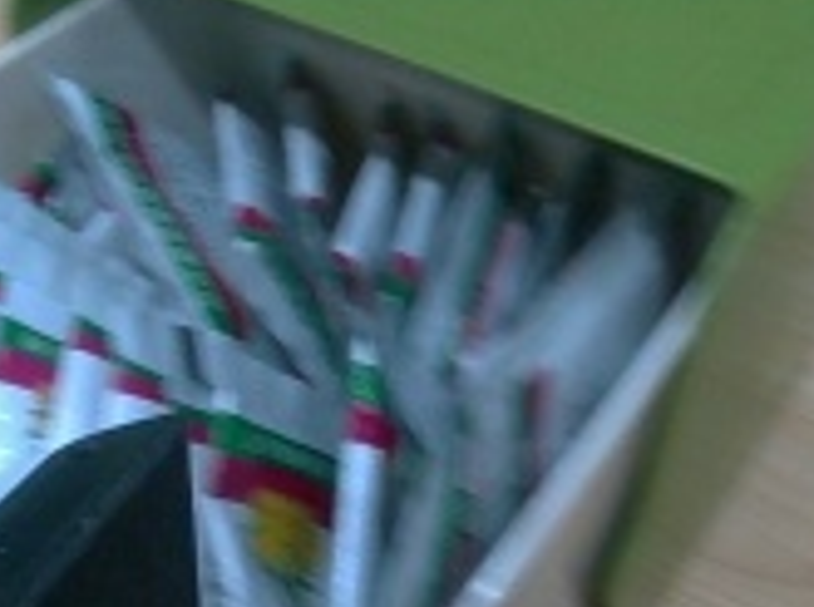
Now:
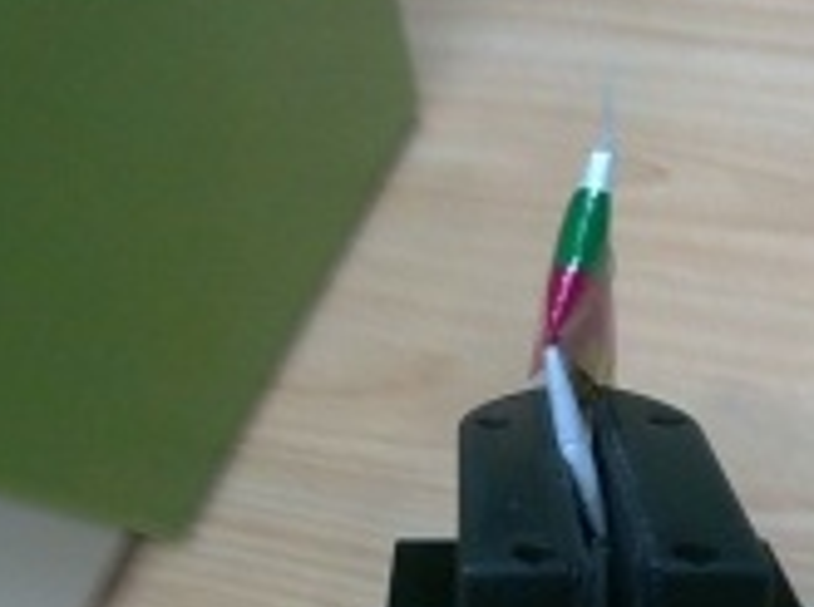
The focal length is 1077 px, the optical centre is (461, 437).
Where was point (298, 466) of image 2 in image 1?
out of view
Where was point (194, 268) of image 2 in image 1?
[711, 476]
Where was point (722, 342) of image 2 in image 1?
out of view
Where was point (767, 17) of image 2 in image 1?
out of view
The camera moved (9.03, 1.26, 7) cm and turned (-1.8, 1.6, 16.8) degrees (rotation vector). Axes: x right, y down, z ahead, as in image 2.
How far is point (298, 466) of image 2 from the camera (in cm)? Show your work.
Match in image 1: out of view, so can't triangulate
Estimated depth ≈ 18.8 cm
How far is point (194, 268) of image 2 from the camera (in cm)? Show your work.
Match in image 1: (711, 476)
Lens distortion: small
Without the rotation = (711, 476) rotated by (1.8, -1.6, -16.8) degrees = (676, 373)
Disparity in x = 676 - 194 = 482 px
Pixels from centre = 676 - 461 = 215 px
Depth = (focal length × move right - pixels from centre × move ahead) / disparity = (1077 × 9.03 - 215 × 7) / 482 = (9725.31 - 1505) / 482 = 8220.31 / 482 = 17.1 cm
